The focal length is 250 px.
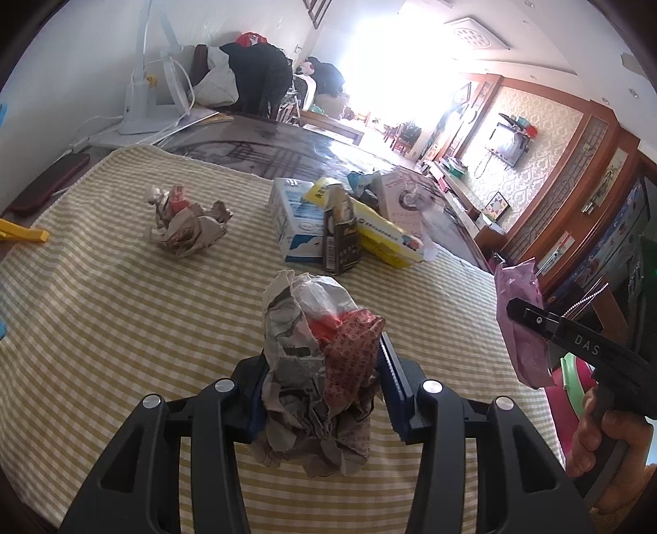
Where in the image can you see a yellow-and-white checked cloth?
(103, 312)

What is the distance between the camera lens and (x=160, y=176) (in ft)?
0.87

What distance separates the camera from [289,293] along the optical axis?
9.7 centimetres

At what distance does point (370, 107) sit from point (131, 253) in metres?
5.30

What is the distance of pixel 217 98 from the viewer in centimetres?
52.5

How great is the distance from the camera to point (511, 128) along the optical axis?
217.7 cm

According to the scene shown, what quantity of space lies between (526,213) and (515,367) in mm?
2717

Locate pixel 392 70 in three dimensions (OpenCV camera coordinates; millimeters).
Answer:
(1200, -3904, 3482)

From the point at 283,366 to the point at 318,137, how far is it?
67.3 cm

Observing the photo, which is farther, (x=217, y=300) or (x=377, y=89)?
(x=377, y=89)

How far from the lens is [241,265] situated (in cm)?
22.3

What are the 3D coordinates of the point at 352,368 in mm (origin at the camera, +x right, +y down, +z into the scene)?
(9, 34, 90)

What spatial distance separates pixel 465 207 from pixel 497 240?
576 millimetres

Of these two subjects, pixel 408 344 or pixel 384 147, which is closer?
pixel 408 344

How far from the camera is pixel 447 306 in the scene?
29.6cm

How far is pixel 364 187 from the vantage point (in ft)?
1.33

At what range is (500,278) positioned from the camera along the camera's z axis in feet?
0.67

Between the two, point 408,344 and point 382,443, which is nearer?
point 382,443
